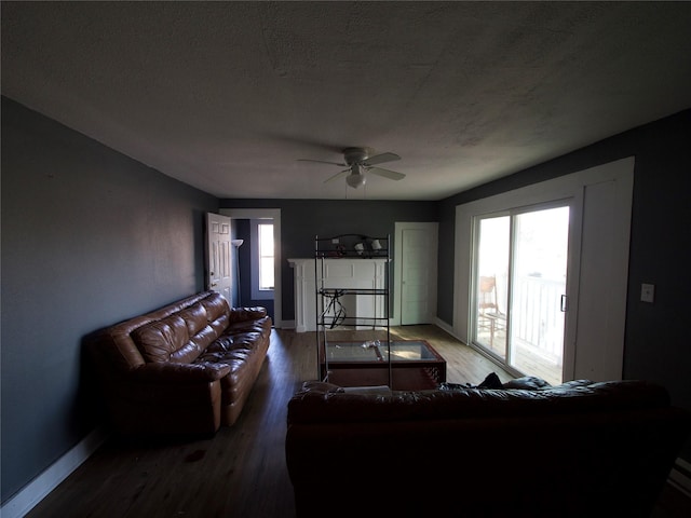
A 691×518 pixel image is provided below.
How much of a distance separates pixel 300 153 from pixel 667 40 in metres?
2.20

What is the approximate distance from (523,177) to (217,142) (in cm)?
322

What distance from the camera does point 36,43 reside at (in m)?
1.12

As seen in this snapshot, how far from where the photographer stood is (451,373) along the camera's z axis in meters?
3.32

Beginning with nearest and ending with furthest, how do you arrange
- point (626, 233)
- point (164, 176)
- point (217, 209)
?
point (626, 233)
point (164, 176)
point (217, 209)

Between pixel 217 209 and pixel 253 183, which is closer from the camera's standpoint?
pixel 253 183

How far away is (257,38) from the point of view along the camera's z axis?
111 centimetres

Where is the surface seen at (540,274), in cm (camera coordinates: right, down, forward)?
(239, 19, 338)

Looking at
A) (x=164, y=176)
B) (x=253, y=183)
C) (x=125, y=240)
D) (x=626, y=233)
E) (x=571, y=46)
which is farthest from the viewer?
(x=253, y=183)

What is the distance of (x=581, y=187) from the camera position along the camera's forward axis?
2.46 meters

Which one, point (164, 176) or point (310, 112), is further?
point (164, 176)

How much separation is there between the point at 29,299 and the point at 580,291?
13.5 ft

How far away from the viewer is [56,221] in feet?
6.01

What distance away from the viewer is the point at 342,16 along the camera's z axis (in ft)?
3.28

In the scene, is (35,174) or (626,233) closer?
(35,174)

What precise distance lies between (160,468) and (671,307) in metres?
3.66

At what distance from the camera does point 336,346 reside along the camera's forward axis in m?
3.40

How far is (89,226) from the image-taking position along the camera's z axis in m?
2.10

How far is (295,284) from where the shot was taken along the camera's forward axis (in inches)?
195

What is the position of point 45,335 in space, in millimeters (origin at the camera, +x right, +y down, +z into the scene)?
(-1899, 482, 1747)

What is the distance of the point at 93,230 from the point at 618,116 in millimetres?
3843

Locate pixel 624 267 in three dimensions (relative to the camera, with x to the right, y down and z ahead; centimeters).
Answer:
(215, 6, 212)

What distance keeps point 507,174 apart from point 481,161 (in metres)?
0.81
